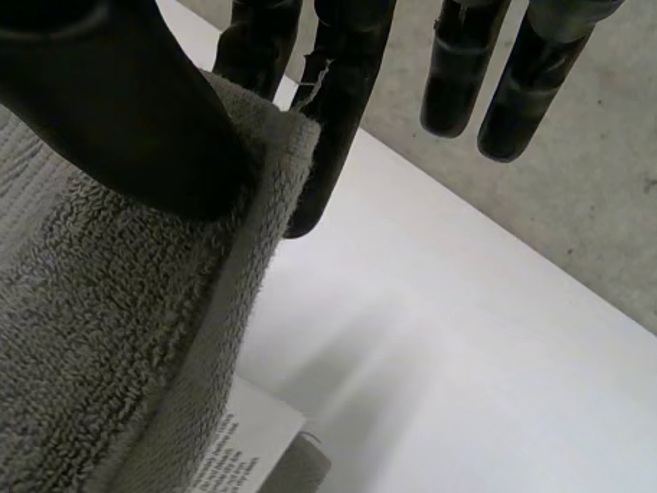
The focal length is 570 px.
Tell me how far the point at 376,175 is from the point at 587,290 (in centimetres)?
22.8

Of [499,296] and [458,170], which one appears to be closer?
[499,296]

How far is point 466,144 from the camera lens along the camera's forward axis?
58.4 centimetres

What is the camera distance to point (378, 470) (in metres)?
0.28

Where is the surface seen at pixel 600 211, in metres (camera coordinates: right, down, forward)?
(0.250, -0.032, 0.549)

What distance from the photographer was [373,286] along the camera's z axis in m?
0.39

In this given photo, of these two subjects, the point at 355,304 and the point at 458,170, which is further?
the point at 458,170

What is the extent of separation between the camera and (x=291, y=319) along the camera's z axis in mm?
326

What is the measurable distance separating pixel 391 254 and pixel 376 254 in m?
0.01

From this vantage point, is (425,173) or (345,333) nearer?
(345,333)

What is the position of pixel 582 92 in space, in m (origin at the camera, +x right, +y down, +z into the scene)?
(0.225, -0.136, 0.532)

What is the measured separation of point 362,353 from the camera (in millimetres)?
333

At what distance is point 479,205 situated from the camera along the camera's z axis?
0.59 m

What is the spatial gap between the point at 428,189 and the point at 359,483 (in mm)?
357

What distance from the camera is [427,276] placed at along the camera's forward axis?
434mm

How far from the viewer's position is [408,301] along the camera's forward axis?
1.300 feet

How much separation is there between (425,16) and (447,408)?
396mm
